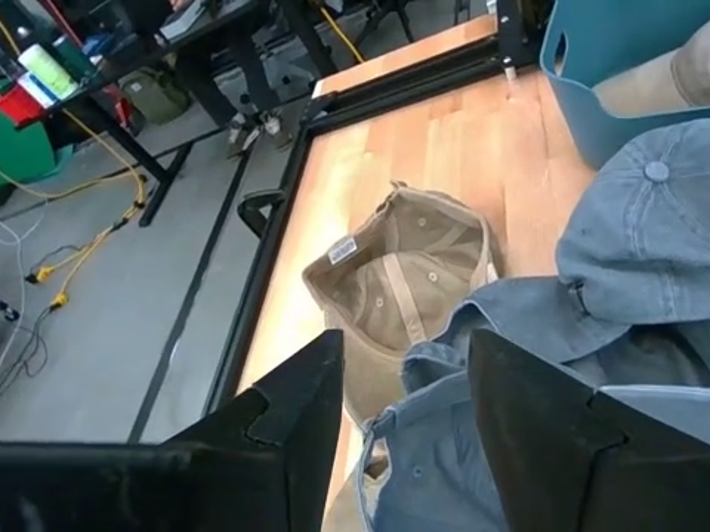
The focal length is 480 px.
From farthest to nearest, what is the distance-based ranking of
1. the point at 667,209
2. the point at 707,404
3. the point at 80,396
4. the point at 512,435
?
the point at 80,396
the point at 667,209
the point at 707,404
the point at 512,435

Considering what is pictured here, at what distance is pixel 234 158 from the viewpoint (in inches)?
118.93

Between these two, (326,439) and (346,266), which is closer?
(326,439)

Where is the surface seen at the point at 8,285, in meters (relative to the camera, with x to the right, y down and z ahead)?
(-2.531, 0.146, 3.488)

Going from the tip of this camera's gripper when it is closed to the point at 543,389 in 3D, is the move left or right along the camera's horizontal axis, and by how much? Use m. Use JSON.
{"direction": "right", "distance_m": 0.018}

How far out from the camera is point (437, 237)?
1.585 feet

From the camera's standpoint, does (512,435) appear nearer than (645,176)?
Yes

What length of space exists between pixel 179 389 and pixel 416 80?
164.9cm

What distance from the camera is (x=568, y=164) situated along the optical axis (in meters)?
0.491

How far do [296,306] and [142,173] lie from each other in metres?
3.485

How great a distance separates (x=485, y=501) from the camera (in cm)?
29.4

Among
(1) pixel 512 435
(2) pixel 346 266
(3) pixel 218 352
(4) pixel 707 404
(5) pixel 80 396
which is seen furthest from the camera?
(5) pixel 80 396

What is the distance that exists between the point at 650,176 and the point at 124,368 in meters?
2.324

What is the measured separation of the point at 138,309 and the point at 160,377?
57.3cm

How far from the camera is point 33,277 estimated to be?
11.094 feet

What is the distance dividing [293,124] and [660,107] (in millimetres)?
2612

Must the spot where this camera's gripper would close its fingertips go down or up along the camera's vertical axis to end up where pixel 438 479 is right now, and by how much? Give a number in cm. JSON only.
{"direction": "down", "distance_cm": 11.9}

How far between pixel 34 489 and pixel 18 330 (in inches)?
142.99

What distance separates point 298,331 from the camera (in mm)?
523

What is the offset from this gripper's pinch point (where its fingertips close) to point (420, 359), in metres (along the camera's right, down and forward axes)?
(0.034, 0.045, 0.222)

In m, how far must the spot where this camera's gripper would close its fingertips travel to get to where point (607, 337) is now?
0.263

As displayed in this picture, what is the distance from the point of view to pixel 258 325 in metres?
0.560

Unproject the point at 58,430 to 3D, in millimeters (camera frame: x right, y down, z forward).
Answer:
(-1347, 749, 2162)

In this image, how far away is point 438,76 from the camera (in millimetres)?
695

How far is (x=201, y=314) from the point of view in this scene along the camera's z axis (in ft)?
7.162

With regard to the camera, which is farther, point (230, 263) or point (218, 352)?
point (230, 263)

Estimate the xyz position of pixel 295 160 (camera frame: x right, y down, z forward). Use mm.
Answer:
(-91, -160, 730)
